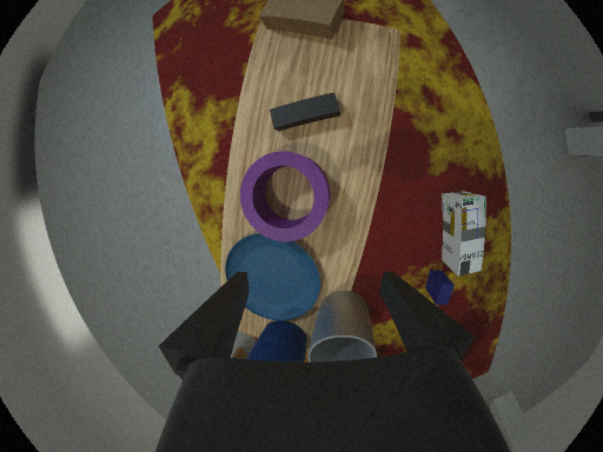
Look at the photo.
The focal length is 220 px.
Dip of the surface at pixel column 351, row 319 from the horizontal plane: 88°
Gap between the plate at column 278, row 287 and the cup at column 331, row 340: 1.0 centimetres
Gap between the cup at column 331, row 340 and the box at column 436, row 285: 9.8 centimetres
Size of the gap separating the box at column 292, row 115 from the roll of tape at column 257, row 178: 3.5 centimetres
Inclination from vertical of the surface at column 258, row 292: 89°
